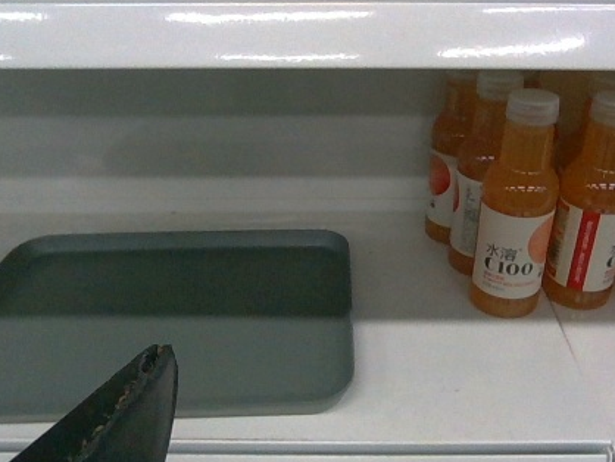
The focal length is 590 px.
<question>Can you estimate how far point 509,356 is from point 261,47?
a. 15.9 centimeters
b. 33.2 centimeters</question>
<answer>b. 33.2 centimeters</answer>
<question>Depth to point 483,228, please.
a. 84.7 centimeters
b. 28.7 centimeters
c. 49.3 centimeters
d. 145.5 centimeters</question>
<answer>c. 49.3 centimeters</answer>
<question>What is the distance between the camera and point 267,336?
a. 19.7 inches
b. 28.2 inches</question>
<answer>a. 19.7 inches</answer>
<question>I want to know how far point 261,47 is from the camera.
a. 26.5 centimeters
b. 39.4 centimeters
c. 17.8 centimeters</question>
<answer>a. 26.5 centimeters</answer>
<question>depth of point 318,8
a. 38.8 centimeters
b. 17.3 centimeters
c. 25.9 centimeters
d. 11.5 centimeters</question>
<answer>c. 25.9 centimeters</answer>
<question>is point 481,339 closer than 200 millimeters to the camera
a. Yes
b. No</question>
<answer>b. No</answer>
